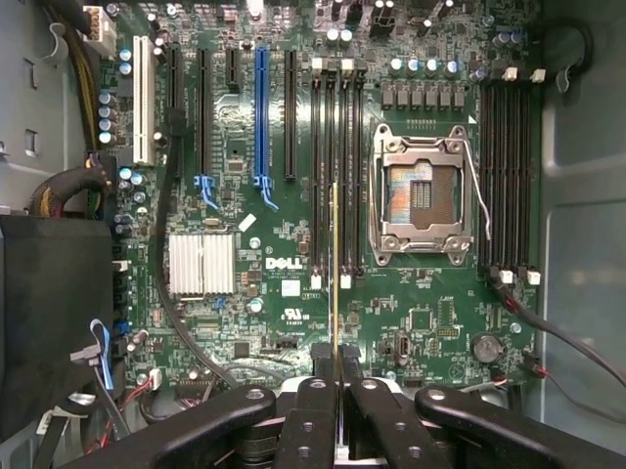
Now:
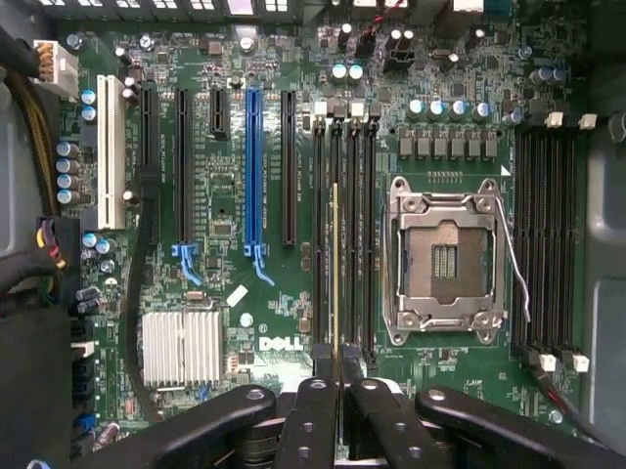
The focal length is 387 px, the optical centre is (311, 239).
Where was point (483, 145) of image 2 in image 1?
[453, 97]
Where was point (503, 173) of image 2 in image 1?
[470, 121]
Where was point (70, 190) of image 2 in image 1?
[109, 132]
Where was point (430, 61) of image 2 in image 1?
[409, 27]
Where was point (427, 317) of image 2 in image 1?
[407, 240]
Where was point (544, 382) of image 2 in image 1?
[502, 291]
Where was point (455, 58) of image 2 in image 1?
[429, 23]
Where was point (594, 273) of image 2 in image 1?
[546, 204]
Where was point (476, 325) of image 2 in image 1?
[448, 248]
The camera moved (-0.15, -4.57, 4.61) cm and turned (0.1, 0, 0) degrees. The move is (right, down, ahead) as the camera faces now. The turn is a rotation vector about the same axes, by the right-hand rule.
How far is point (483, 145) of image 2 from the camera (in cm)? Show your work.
In image 1: (453, 97)
Lens distortion: small
Corrected for the turn = (453, 97) rotated by (-0.1, 0, 0) degrees = (453, 98)
Disparity in y = 98 - 145 = -47 px
Pixels from centre = 98 - 239 = -141 px
Depth = (focal length * move down - pixels from centre * move ahead) / disparity = (387 * (-4.57) - (-141) * 4.61) / (-47) = (-1768.59 - (-650.01)) / (-47) = -1118.58 / (-47) = 23.8 cm
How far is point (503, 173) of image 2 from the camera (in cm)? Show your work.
In image 1: (470, 121)
Lens distortion: small
Corrected for the turn = (470, 121) rotated by (-0.1, 0, 0) degrees = (470, 122)
Disparity in y = 122 - 173 = -51 px
Pixels from centre = 122 - 239 = -117 px
Depth = (focal length * move down - pixels from centre * move ahead) / disparity = (387 * (-4.57) - (-117) * 4.61) / (-51) = (-1768.59 - (-539.37)) / (-51) = -1229.22 / (-51) = 24.1 cm
